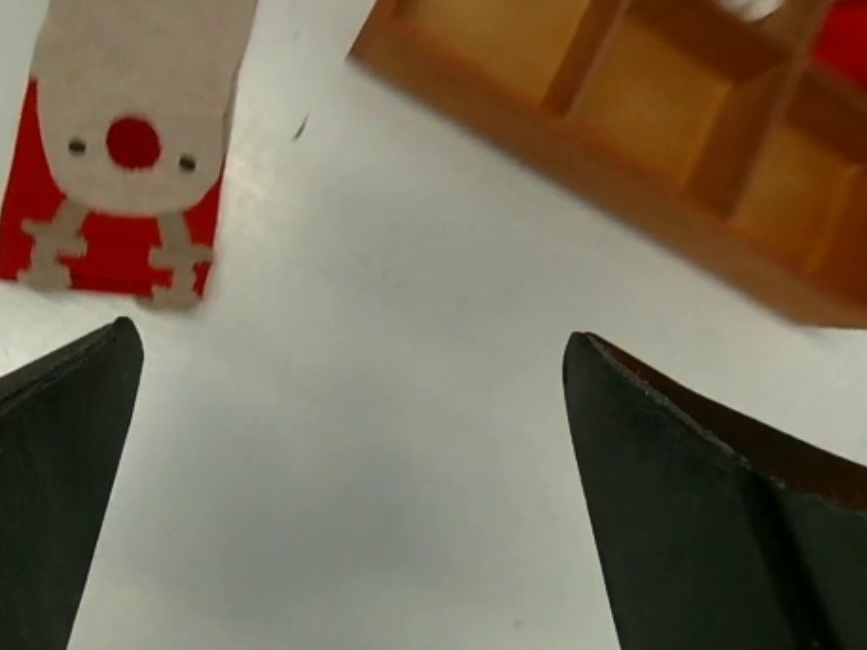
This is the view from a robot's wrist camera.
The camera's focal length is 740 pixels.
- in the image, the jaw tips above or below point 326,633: above
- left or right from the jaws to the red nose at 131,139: left
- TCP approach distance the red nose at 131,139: 0.145 m
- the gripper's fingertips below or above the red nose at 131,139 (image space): below
